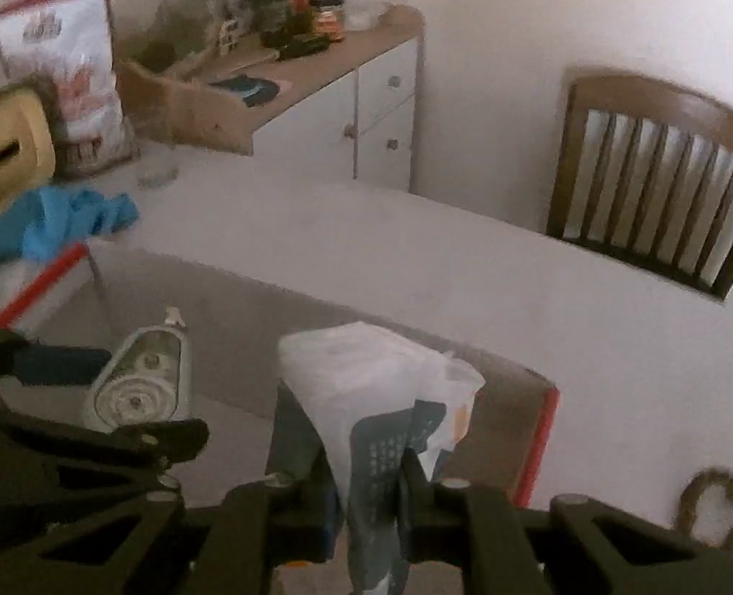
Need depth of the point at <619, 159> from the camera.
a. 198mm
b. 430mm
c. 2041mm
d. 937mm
d
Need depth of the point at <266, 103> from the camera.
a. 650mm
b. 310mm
a
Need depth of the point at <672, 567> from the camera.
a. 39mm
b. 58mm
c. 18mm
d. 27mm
b
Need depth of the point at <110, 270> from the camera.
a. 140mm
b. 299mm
b
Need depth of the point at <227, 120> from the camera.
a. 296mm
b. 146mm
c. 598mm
c
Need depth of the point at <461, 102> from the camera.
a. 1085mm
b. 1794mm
a
